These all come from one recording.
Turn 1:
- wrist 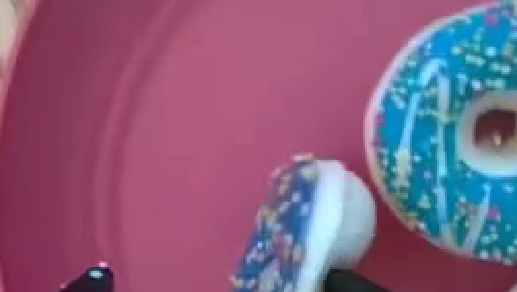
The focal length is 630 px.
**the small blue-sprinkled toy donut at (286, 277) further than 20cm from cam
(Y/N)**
N.

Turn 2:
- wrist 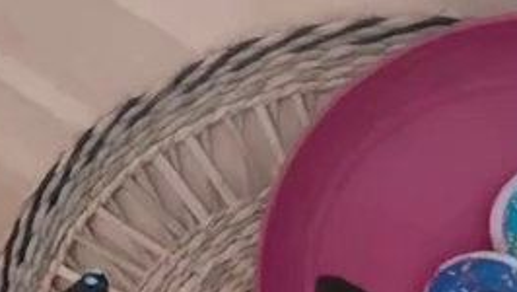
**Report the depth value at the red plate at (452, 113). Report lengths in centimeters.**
About 25.8cm.

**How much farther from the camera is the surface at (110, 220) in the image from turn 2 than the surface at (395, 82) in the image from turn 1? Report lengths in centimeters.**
15.0cm.

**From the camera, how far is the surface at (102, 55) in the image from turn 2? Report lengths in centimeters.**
About 29.0cm.

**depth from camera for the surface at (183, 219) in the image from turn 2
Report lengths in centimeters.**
About 27.6cm.

